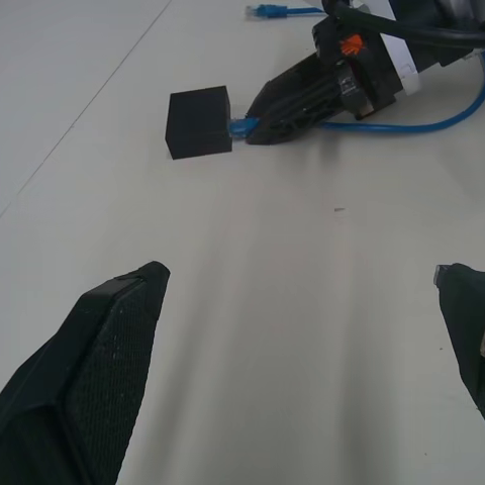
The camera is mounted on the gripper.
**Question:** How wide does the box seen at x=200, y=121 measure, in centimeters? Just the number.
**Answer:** 4.6

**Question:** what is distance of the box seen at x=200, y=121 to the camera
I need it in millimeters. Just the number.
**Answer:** 280

